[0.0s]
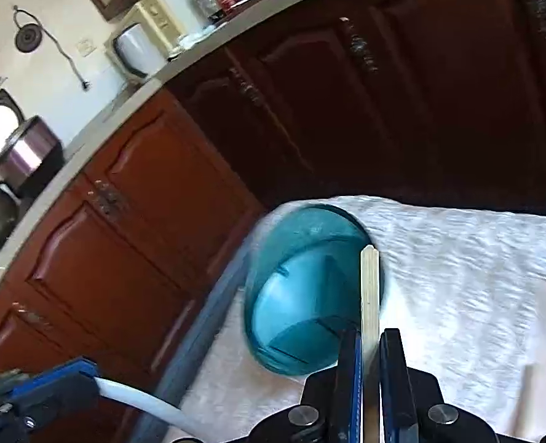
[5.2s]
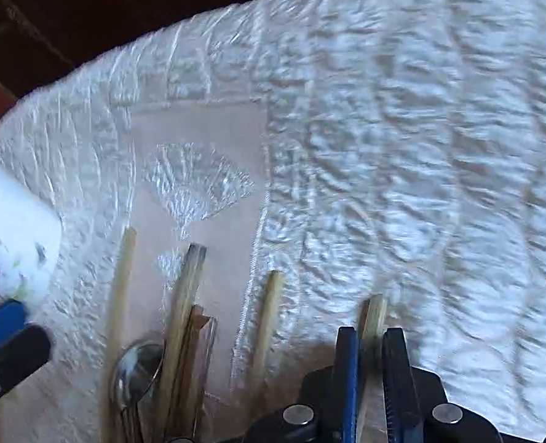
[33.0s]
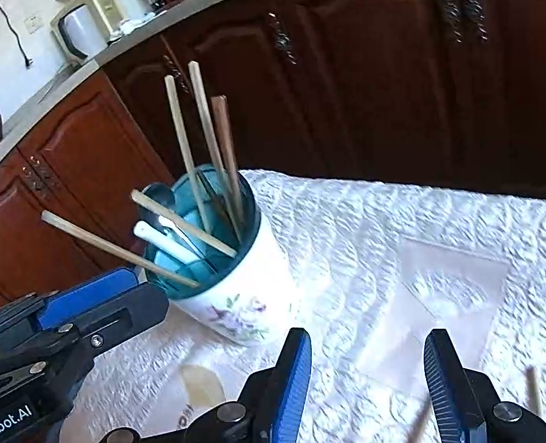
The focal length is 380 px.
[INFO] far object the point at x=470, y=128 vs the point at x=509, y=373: The point at x=470, y=128
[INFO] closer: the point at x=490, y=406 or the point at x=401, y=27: The point at x=490, y=406
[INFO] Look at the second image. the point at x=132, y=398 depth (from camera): 17.1 cm
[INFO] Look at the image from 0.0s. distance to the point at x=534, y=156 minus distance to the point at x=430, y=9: 10.1 cm
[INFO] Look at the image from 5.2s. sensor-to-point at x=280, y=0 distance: 15.9 cm
